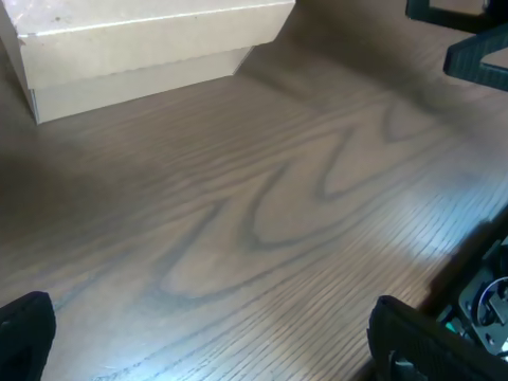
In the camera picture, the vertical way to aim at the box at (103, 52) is up.
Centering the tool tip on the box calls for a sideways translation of 0.063 m left.
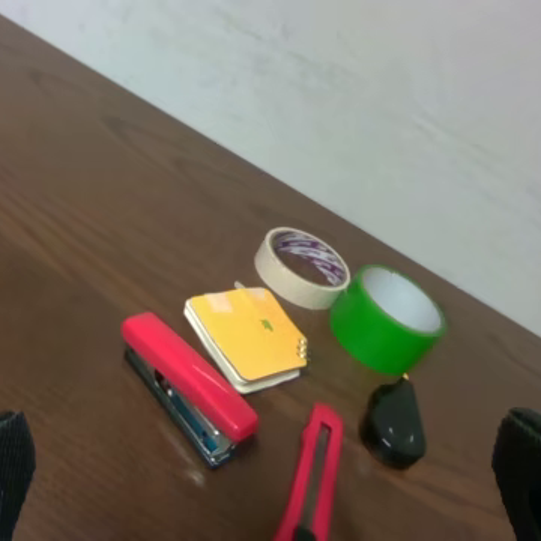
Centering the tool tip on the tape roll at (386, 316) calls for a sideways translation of 0.098 m right.
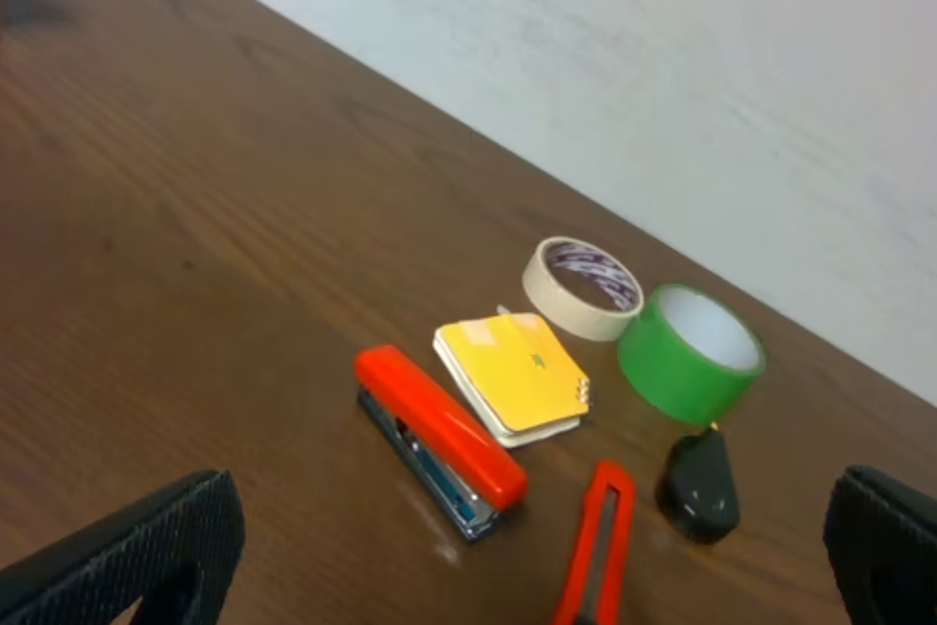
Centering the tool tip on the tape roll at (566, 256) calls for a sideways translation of 0.026 m right.
